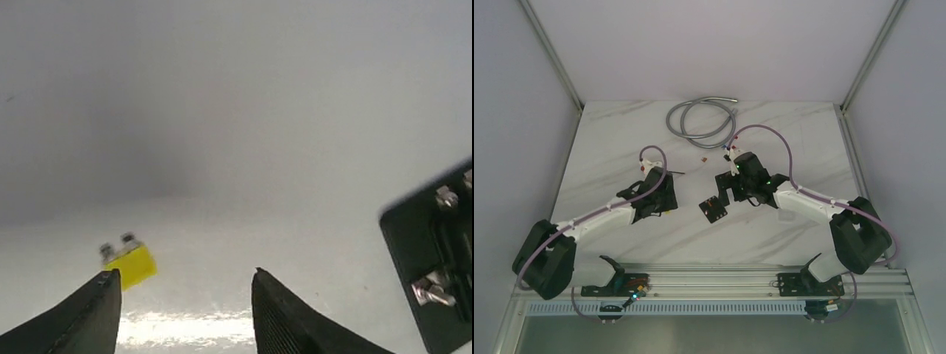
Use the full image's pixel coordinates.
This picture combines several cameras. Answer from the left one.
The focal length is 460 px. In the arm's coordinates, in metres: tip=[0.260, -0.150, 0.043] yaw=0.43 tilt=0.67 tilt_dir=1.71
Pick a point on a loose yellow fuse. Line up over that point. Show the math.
Loose yellow fuse: at (129, 263)
Spot straight below the gripper: (149, 244)
Offset right in the image ≈ -0.008 m
Offset up in the image ≈ -0.008 m
Image right, in the arm's axes = (cos(yaw), sin(yaw)) = (cos(0.43), sin(0.43)) = (0.909, 0.417)
Image up, in the arm's axes = (-sin(yaw), cos(yaw)) = (-0.417, 0.909)
Move = offset right × image right + offset up × image up = -0.008 × (0.909, 0.417) + (-0.008) × (-0.417, 0.909) = (-0.004, -0.011) m
Goal = tip + move = (0.260, -0.150) + (-0.004, -0.011) = (0.256, -0.161) m
Length of the move = √((-0.004)² + (-0.011)²) = 0.012 m
Lined up to begin with (within 0.02 m)? 0.012 < 0.02, so yes
